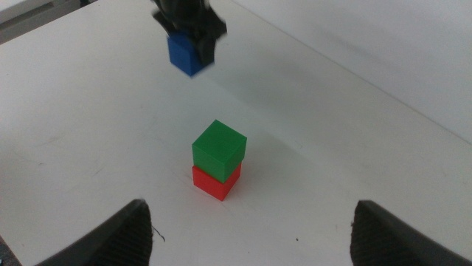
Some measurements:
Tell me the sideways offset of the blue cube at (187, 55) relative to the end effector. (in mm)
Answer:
Approximately 73 mm to the left.
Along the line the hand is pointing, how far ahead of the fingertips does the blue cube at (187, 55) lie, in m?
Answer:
Around 0.367 m forward.
